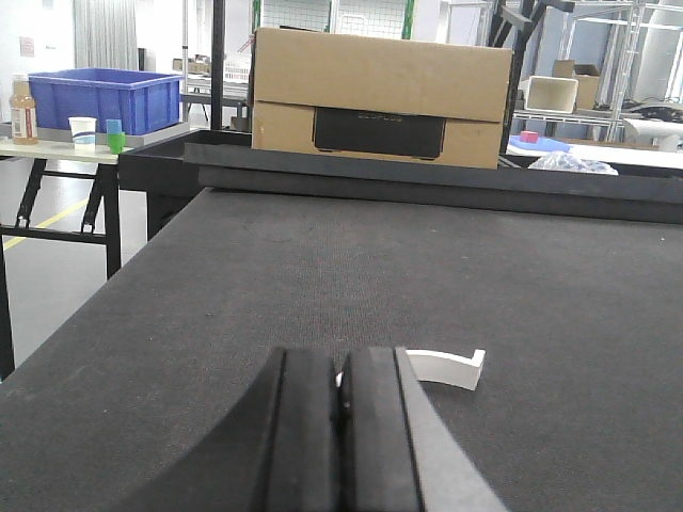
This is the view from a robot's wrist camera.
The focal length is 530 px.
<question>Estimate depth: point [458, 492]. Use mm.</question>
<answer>roughly 73 millimetres</answer>
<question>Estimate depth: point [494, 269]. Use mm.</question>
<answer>roughly 683 millimetres</answer>
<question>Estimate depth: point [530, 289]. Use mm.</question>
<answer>roughly 627 millimetres</answer>
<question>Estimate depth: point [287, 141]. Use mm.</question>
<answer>roughly 955 millimetres</answer>
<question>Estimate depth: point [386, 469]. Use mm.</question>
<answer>roughly 77 millimetres</answer>
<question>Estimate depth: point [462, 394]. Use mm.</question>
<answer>roughly 410 millimetres</answer>
